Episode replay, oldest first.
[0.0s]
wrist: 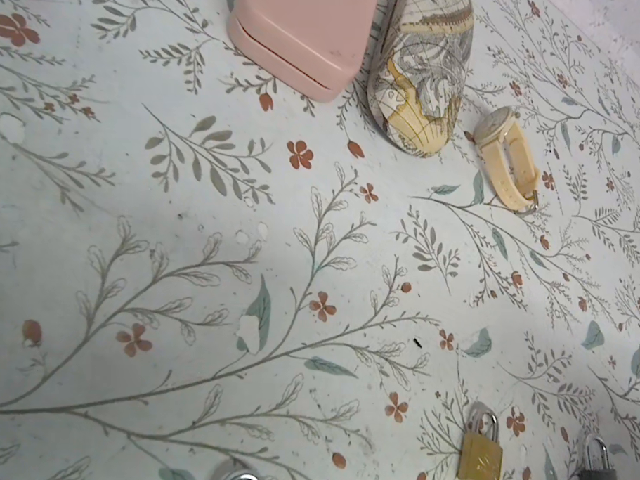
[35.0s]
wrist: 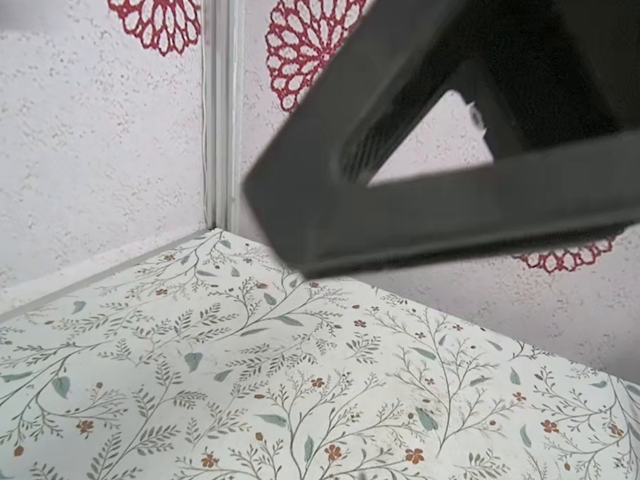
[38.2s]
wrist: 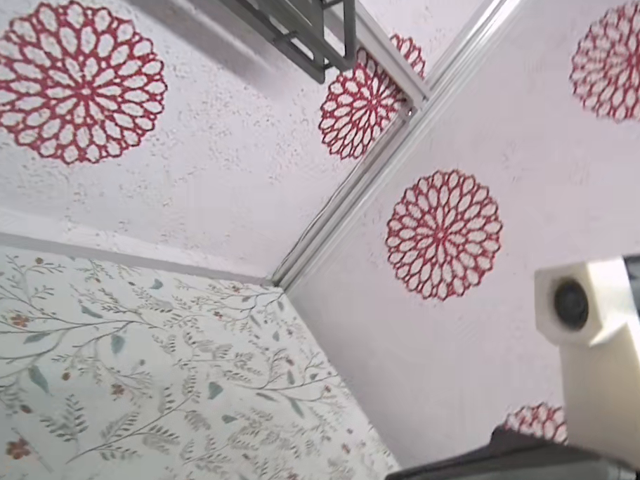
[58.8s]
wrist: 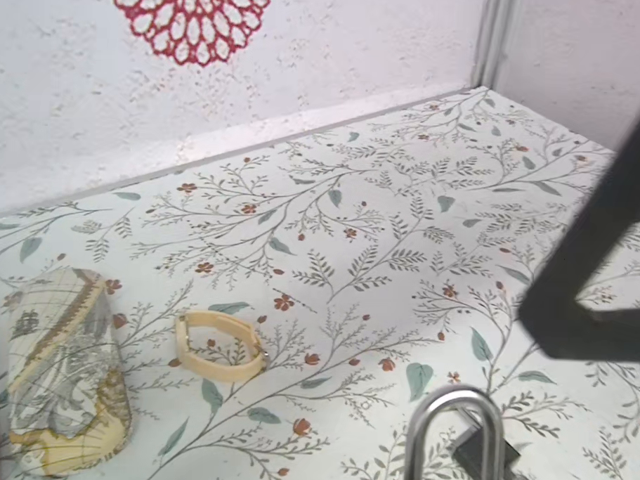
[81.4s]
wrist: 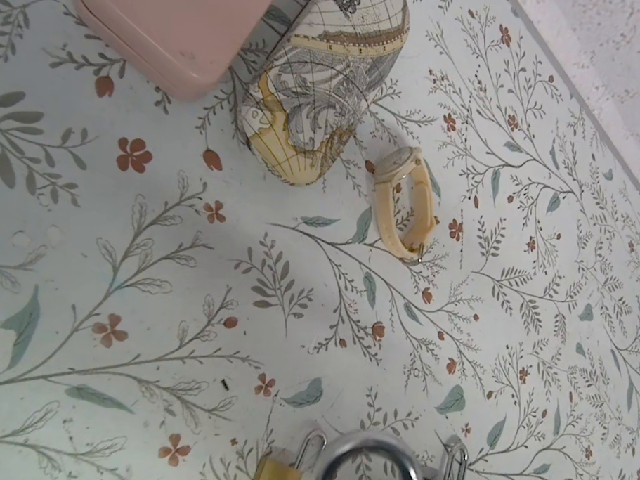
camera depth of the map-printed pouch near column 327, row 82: 10.6 in
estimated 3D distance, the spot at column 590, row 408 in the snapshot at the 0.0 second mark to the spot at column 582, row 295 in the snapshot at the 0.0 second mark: 3.4 in
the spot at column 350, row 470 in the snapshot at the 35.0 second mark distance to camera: 15.6 in
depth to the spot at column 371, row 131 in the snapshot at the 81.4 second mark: 13.2 in
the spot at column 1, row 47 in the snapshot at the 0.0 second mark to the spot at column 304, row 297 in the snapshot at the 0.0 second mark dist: 6.1 in
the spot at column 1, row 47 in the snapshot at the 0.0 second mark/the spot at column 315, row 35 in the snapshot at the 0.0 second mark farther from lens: The spot at column 315, row 35 in the snapshot at the 0.0 second mark
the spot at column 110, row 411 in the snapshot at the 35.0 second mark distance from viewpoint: 17.4 in
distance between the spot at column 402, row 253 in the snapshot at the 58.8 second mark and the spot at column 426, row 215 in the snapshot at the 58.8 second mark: 2.7 in
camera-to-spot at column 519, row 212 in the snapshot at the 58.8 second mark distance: 19.4 in
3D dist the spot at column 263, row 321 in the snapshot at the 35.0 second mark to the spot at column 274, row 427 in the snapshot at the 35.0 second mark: 6.8 in
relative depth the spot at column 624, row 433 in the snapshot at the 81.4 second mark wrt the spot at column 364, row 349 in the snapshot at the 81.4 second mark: 7.3 in
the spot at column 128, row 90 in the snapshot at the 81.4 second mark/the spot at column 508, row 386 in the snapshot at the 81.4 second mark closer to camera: The spot at column 128, row 90 in the snapshot at the 81.4 second mark
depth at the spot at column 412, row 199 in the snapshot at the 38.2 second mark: 32.5 in
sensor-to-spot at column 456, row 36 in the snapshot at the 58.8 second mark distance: 29.2 in
